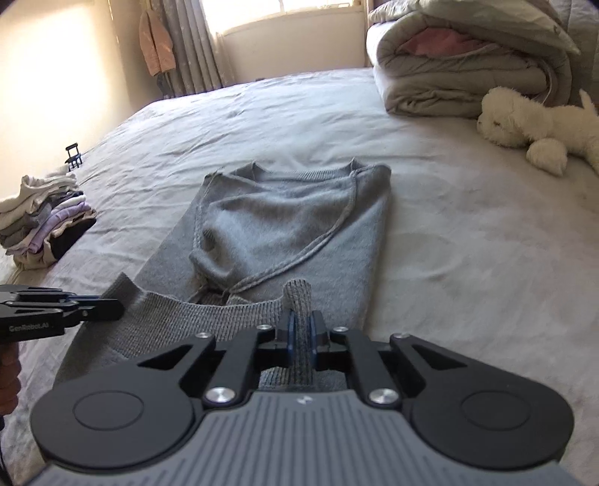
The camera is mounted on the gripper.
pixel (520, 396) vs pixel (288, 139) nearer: pixel (520, 396)
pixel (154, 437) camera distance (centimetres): 4
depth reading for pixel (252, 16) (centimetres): 174
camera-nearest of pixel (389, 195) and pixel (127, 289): pixel (127, 289)
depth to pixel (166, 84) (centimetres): 206
